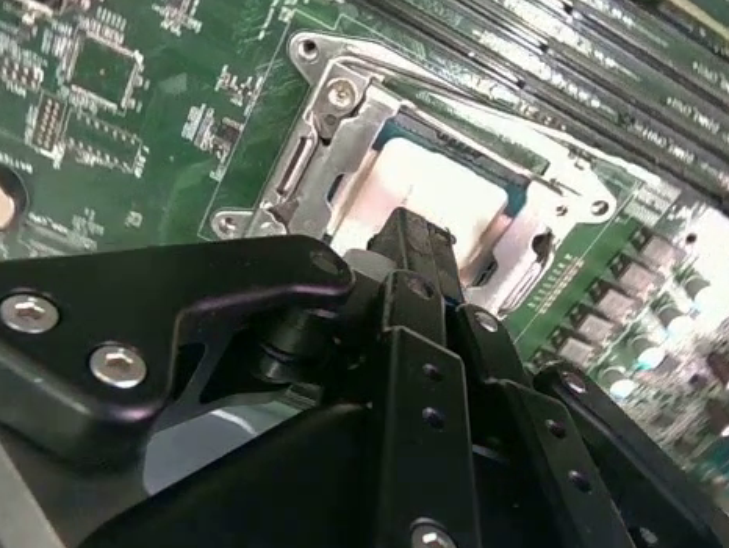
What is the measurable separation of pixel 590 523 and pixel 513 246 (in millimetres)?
105

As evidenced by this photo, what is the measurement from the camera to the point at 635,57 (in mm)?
160

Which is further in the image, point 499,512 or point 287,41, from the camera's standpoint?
point 287,41

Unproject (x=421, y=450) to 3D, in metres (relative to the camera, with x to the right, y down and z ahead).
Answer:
(0.007, 0.022, 0.076)

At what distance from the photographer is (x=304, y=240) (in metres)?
0.119

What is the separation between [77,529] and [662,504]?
86mm

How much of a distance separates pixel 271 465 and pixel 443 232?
0.105 metres

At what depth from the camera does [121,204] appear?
7.26 inches

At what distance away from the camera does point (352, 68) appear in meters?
0.162

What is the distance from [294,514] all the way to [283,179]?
120mm

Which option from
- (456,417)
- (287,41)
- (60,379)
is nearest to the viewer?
(60,379)

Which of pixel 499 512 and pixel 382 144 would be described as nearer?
pixel 499 512

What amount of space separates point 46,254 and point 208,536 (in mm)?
165

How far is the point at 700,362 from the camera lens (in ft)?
0.702

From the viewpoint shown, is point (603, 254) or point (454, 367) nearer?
point (454, 367)

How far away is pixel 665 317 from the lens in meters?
0.199

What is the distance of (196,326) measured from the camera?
88mm

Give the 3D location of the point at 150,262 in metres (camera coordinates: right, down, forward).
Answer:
(-0.031, -0.002, 0.089)

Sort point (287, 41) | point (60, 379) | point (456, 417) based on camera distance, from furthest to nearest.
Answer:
point (287, 41), point (456, 417), point (60, 379)

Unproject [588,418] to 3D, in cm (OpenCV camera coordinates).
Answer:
(4.0, 2.6, 11.0)

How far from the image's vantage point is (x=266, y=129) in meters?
0.173

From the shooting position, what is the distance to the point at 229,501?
0.214 ft

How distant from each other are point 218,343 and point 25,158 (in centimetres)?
11.8
